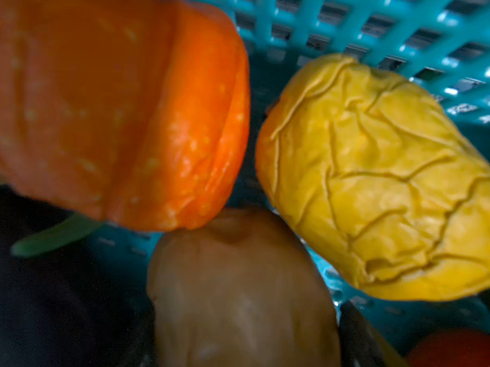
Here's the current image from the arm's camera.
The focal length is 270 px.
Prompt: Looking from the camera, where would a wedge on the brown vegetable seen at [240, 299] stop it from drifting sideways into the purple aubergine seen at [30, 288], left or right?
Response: left

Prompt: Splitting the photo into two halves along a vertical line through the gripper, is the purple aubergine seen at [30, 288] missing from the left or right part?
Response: right

